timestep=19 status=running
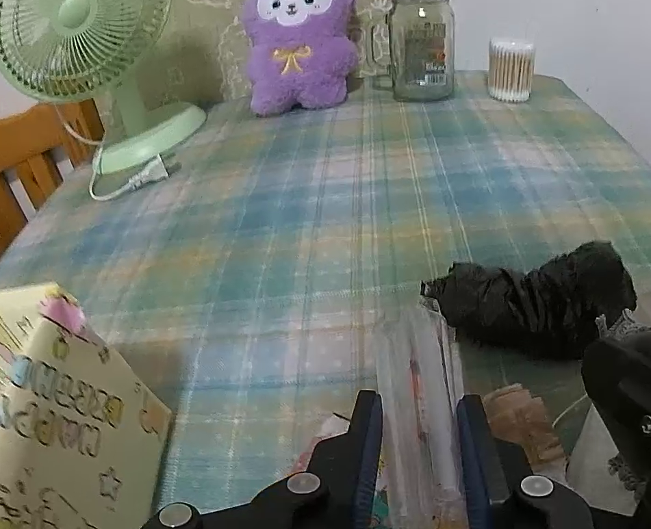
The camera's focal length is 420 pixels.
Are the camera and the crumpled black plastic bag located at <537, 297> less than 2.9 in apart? No
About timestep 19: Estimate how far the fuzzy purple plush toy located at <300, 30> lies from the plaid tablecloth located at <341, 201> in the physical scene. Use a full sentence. The 3D distance between the plaid tablecloth located at <341, 201> and the fuzzy purple plush toy located at <300, 30> comes to 9.8 in.
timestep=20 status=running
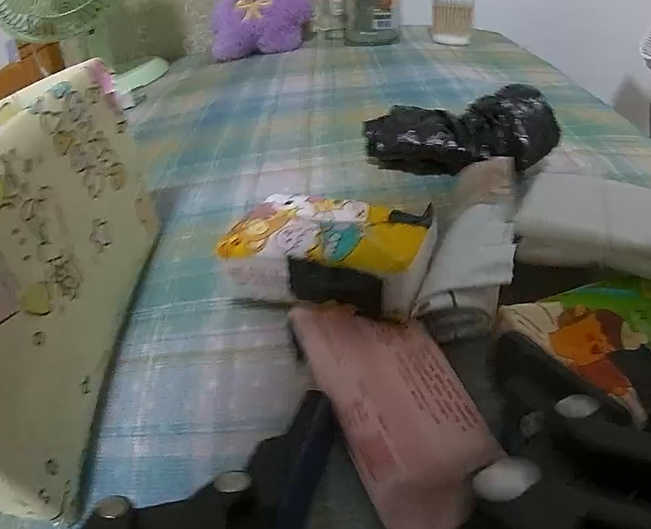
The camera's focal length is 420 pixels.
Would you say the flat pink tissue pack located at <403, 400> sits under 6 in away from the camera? Yes
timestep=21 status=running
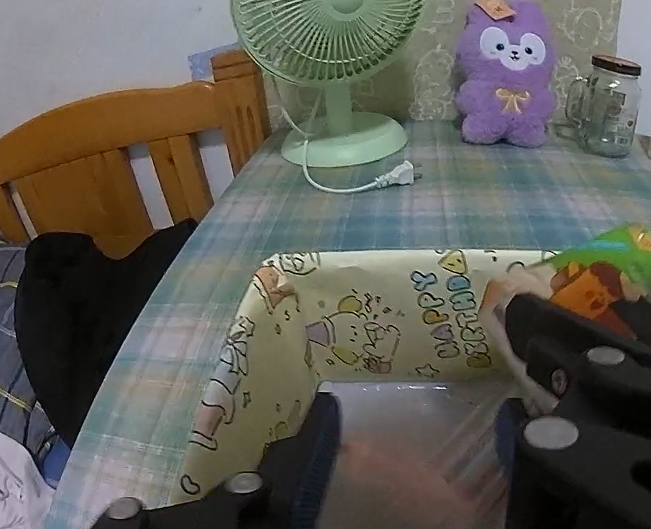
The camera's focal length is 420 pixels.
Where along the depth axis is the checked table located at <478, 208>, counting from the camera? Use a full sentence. The distance between the lens and the checked table located at <478, 208> is 15.5 in.
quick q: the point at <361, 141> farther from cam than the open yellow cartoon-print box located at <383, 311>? Yes
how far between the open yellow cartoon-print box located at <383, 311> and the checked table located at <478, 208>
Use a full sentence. The actual distance between the open yellow cartoon-print box located at <383, 311> and the checked table located at <478, 208> is close to 9.5 in.
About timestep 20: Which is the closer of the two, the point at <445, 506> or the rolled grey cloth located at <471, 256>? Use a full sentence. Of the point at <445, 506> and the rolled grey cloth located at <471, 256>, nearest the camera position is the point at <445, 506>.
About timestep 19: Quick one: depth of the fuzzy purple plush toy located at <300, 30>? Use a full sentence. The fuzzy purple plush toy located at <300, 30> lies at roughly 16.9 in from the camera.
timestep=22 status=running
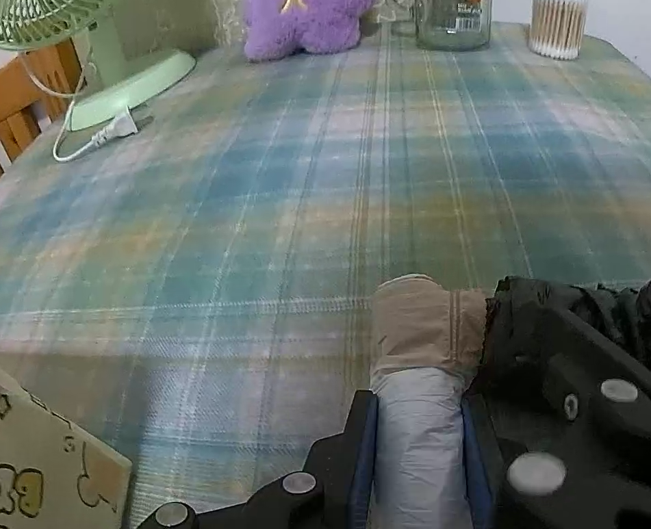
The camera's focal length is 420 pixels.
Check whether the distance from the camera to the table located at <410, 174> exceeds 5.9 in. Yes
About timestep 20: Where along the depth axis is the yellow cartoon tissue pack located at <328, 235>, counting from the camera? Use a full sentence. The range from the camera to the yellow cartoon tissue pack located at <328, 235> is 5.5 in.
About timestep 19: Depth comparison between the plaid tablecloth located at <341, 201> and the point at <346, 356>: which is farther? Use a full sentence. Ranking the plaid tablecloth located at <341, 201> and the point at <346, 356> by depth, the farther comes out as the plaid tablecloth located at <341, 201>.
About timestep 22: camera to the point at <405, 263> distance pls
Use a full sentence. Seen from the camera, the point at <405, 263> lies at a depth of 6.7 in.
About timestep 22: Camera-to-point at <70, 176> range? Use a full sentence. The distance from the camera to the point at <70, 176> comes out to 12.0 in.
